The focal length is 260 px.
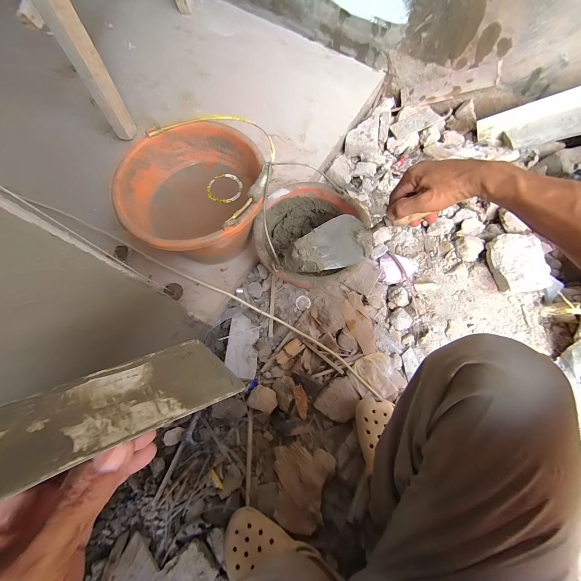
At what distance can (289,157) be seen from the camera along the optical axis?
2.400 ft

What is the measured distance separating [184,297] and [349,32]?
977mm

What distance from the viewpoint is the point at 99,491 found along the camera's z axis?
141mm

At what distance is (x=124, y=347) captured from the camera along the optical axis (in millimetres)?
374

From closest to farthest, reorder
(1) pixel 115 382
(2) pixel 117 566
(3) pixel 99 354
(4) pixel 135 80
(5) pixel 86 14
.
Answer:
(1) pixel 115 382, (3) pixel 99 354, (2) pixel 117 566, (4) pixel 135 80, (5) pixel 86 14

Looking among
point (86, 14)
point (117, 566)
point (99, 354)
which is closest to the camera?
point (99, 354)

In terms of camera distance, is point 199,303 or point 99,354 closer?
point 99,354

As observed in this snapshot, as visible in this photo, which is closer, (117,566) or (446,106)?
(117,566)

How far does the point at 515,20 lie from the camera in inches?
24.69

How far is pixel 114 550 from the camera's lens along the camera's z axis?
52.4 centimetres

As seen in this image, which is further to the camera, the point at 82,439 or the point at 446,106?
the point at 446,106

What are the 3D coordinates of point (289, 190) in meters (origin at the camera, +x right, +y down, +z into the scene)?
(-0.003, -0.234, 0.605)

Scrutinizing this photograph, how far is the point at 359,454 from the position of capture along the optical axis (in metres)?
0.547

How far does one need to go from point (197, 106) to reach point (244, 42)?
1.104ft

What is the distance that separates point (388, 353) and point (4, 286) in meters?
0.644

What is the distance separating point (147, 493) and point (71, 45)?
97.0cm

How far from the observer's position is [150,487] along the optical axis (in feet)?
1.776

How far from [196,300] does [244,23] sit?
1027 millimetres

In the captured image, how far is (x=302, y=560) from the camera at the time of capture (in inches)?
16.22

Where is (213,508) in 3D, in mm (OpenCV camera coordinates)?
(-156, 443, 523)

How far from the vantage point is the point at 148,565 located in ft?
1.543

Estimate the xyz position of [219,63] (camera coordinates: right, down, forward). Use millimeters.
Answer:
(-234, -752, 853)

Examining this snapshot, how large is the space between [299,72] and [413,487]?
1.098m
